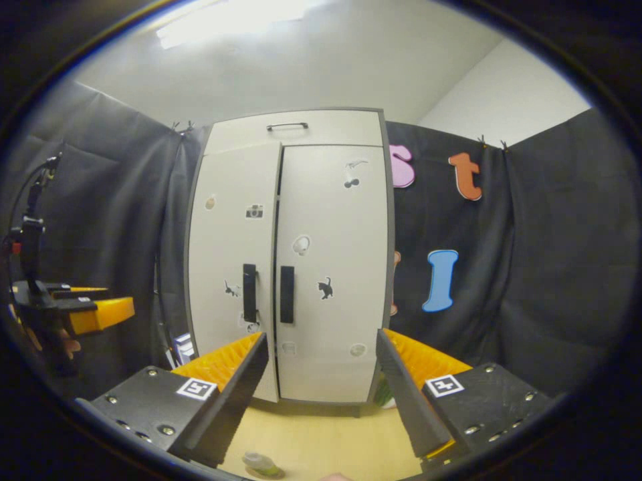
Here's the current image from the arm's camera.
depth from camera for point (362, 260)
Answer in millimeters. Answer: ~435 millimetres.
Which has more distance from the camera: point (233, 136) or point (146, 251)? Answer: Point (146, 251).
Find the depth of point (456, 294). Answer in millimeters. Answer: ~807 millimetres.
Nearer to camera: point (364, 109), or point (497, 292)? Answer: Point (364, 109).
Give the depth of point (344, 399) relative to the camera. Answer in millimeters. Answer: ~417 millimetres.
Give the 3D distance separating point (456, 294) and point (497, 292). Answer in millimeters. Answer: ~284 millimetres.
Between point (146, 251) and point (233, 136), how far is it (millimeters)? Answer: ~559 millimetres.
